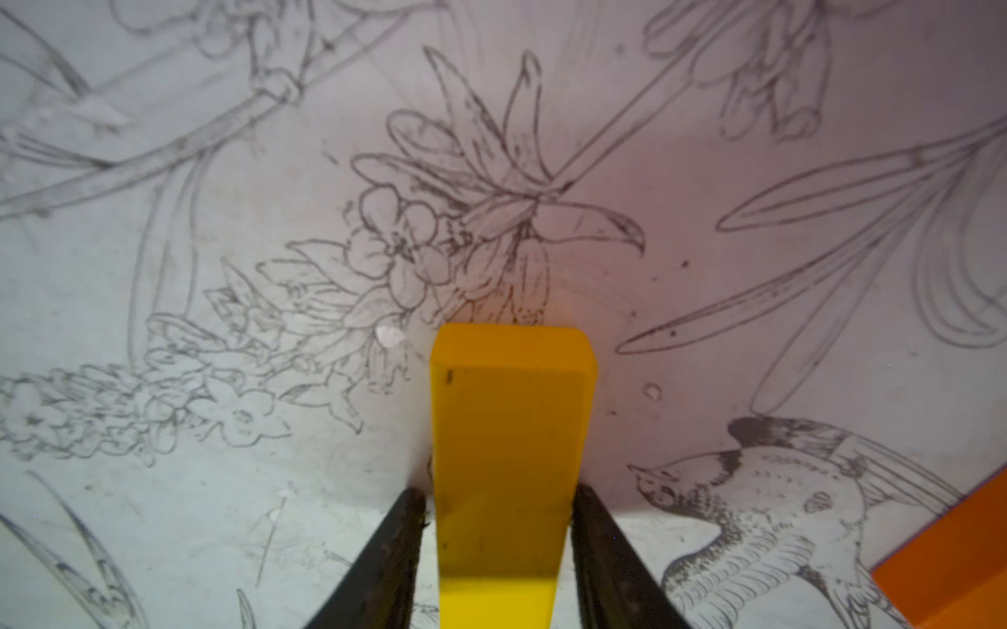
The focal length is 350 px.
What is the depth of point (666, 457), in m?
0.089
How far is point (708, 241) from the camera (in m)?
0.069
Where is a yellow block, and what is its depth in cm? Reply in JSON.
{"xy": [512, 378], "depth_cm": 6.5}
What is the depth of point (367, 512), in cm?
10.0
